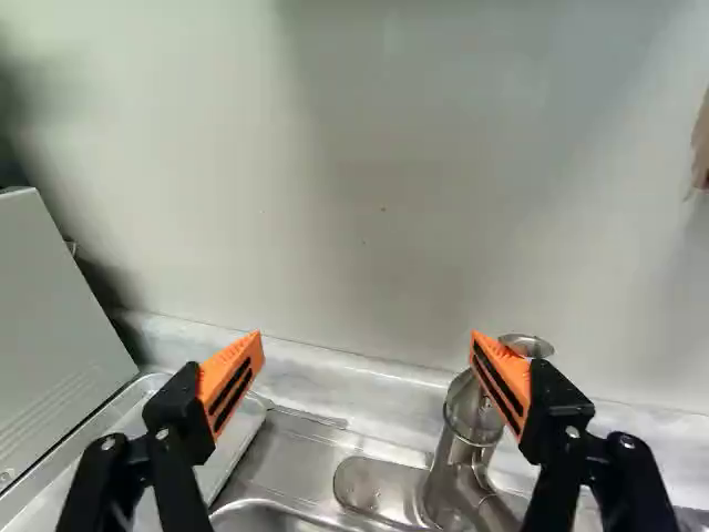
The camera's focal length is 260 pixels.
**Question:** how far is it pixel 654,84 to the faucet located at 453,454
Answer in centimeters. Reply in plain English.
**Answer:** Between pixel 654,84 and the faucet located at 453,454, the distance is 31.0 cm.

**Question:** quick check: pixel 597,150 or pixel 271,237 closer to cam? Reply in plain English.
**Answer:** Comparing pixel 597,150 and pixel 271,237, the smaller distance from the camera belongs to pixel 597,150.

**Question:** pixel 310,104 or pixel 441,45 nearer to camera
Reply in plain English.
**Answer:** In the depth comparison of pixel 310,104 and pixel 441,45, the closer one is pixel 441,45.

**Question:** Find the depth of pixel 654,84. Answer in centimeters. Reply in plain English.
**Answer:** Pixel 654,84 is at a depth of 16.9 cm.

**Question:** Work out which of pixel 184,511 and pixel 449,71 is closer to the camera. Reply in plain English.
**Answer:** For pixel 184,511 versus pixel 449,71, closer to the camera is pixel 184,511.

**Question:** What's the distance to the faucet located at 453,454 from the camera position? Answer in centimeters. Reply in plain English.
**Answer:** The estimated depth of the faucet located at 453,454 from the camera is 22.0 cm.

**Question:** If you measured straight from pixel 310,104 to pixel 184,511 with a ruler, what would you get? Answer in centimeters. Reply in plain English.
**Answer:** The segment joining pixel 310,104 and pixel 184,511 has a length of 27.1 cm.

